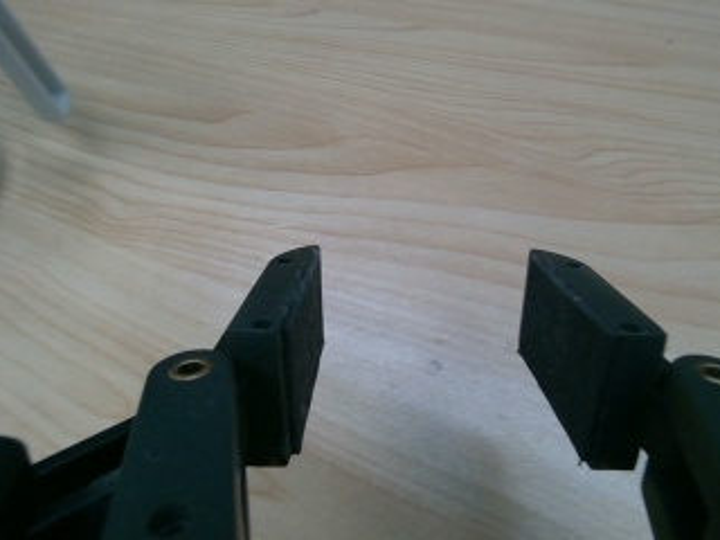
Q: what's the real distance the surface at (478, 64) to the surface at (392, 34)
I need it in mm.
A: It comes to 53 mm.
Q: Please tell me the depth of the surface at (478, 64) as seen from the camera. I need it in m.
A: Approximately 0.23 m.
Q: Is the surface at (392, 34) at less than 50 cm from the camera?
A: Yes
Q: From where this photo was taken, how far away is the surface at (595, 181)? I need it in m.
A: It's 0.18 m away.
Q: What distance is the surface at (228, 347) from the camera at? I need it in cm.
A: 7 cm.
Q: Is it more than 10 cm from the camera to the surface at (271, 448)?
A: No
